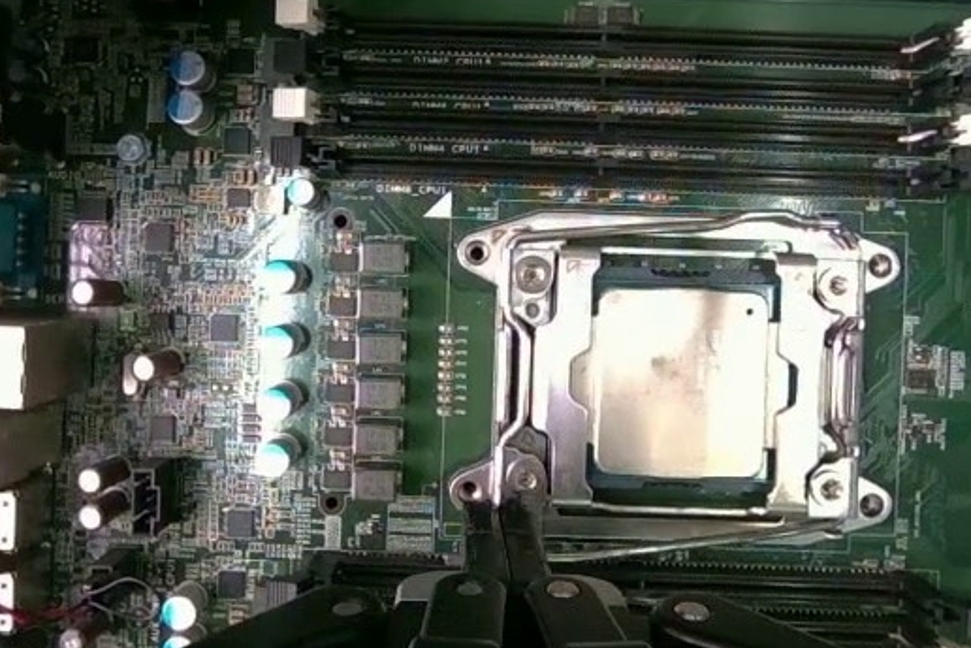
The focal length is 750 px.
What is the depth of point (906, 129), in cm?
16.9
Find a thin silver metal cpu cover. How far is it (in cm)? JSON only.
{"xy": [682, 360], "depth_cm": 16.6}
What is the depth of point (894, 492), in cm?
17.4
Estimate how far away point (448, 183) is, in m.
0.17
